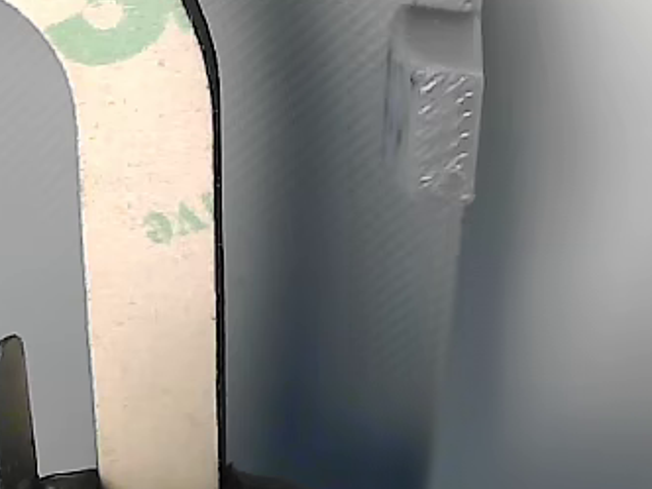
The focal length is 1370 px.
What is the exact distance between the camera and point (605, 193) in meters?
0.188

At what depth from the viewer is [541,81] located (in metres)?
0.182

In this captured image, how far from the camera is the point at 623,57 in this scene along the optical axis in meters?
0.180

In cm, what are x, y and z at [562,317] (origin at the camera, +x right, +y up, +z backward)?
(3.5, -1.1, -19.7)

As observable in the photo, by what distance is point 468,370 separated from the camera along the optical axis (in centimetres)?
20.2

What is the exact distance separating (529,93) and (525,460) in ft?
0.196

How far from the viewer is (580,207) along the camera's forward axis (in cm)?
19.0

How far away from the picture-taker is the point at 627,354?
7.83 inches

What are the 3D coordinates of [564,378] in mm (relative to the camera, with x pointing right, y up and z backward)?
(36, -20, -201)

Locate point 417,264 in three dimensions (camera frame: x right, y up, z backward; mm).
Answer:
(10, -2, -147)

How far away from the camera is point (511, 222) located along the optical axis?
0.629 ft

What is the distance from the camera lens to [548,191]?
0.621 ft

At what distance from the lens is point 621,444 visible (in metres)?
0.205
